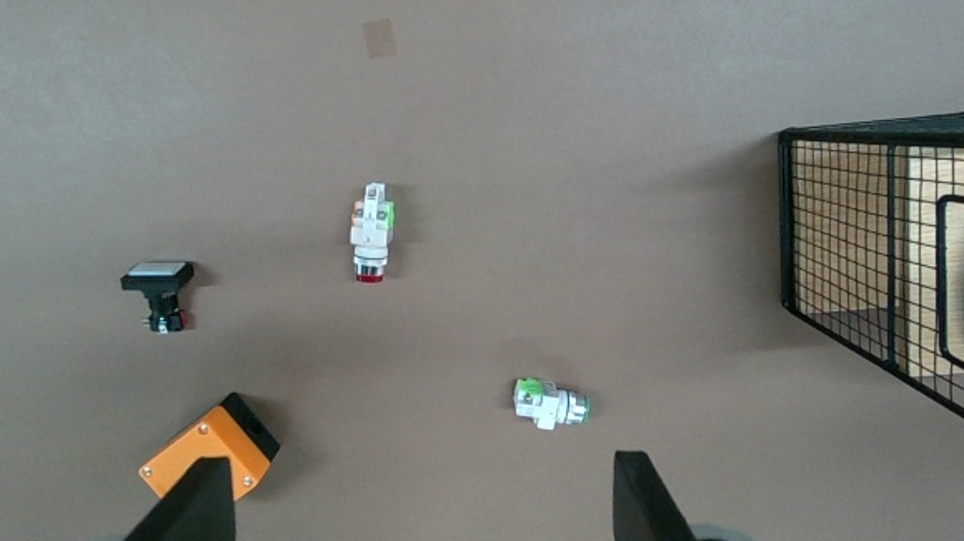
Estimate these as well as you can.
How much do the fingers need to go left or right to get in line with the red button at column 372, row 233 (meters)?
left: 0.069 metres

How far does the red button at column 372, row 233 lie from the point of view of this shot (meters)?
0.532 metres

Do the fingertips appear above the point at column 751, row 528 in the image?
yes

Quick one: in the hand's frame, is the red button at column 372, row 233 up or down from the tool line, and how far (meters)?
up: 0.023 metres

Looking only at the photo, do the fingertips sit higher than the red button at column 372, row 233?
no

